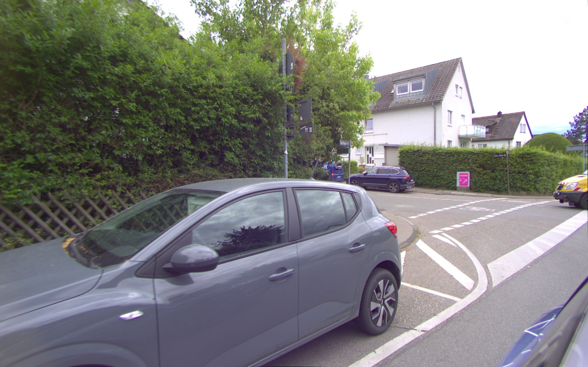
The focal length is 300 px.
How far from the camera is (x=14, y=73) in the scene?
3.83 m

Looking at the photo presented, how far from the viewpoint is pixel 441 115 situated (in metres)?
27.1

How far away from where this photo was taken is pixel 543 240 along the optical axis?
7.32 m

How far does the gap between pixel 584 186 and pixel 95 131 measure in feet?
57.0

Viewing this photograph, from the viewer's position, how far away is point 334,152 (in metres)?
11.6

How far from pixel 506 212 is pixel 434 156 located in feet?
34.6

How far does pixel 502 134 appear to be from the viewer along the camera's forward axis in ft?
158

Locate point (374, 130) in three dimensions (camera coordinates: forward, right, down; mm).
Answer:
(31679, 8743, -4951)

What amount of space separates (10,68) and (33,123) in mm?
663

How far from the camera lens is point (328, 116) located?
10.4m

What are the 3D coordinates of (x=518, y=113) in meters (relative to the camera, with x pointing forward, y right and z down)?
(49.52, 37.30, -10.47)

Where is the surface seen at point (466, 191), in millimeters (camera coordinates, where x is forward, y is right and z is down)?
(20135, 11673, 713)

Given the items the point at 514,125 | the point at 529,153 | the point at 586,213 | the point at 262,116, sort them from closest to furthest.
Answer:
1. the point at 262,116
2. the point at 586,213
3. the point at 529,153
4. the point at 514,125

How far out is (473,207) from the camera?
43.4 ft

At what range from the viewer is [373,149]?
31773 millimetres

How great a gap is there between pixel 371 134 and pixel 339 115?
22785mm

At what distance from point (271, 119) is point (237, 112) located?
3.30 feet

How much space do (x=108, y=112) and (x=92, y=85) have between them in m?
0.46

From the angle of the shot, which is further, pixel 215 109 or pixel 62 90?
pixel 215 109

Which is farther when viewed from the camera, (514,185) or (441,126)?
(441,126)

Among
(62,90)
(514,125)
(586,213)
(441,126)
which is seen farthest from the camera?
(514,125)

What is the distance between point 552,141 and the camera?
25.1 m

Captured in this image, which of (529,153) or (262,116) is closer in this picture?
(262,116)
